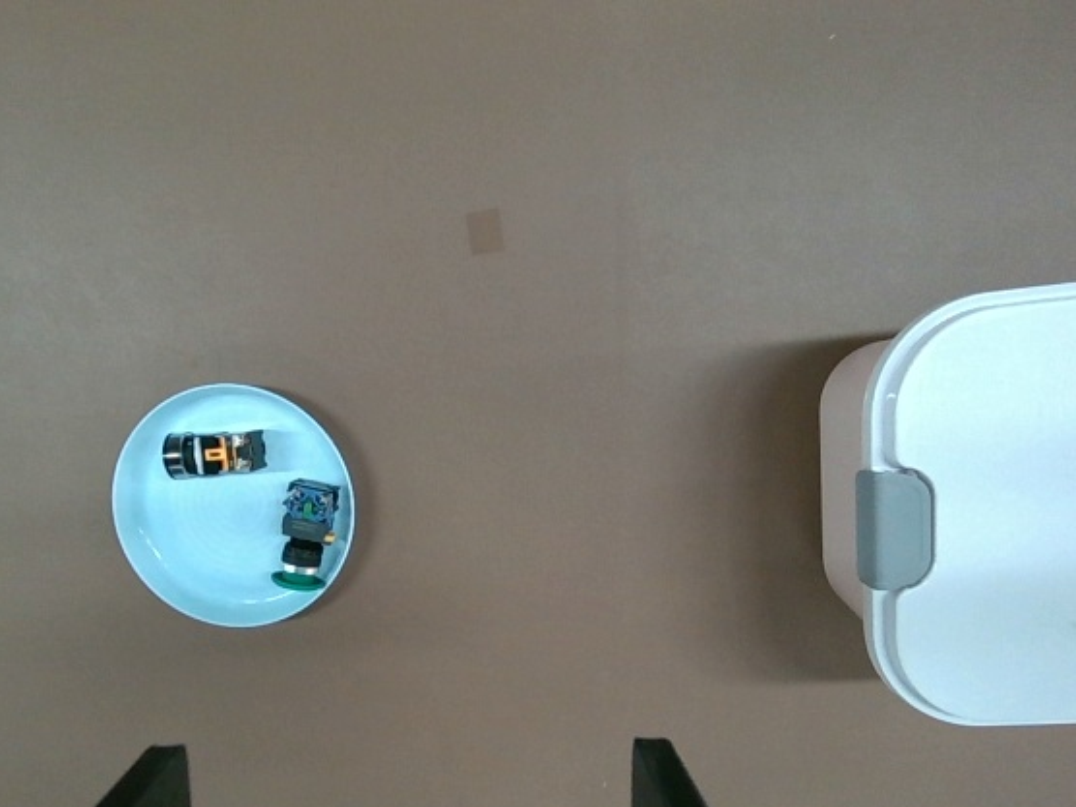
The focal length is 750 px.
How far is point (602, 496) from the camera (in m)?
0.557
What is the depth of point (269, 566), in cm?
58.1
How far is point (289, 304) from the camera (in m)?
0.553
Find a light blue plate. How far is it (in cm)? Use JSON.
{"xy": [200, 537], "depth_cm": 58.3}
